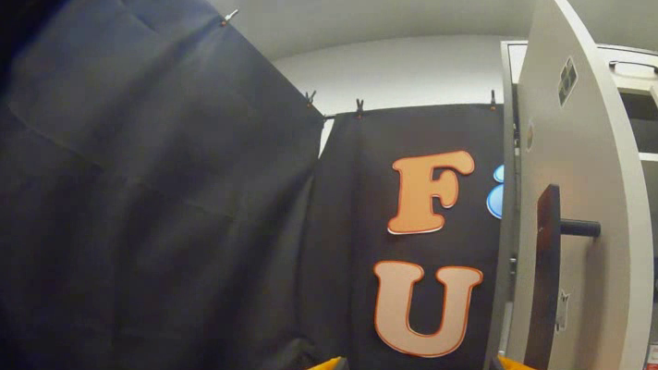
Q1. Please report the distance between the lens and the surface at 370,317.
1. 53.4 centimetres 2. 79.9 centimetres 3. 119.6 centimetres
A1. 2

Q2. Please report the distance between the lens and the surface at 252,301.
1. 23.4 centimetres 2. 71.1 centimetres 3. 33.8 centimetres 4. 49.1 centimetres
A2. 2

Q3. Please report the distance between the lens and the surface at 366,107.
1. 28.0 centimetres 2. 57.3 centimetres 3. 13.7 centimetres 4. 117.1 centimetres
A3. 4

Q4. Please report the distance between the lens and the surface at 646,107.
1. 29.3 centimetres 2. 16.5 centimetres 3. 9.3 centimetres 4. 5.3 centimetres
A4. 1

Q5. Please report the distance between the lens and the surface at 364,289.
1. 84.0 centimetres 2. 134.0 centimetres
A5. 1

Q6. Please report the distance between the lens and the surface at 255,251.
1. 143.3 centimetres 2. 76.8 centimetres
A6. 2

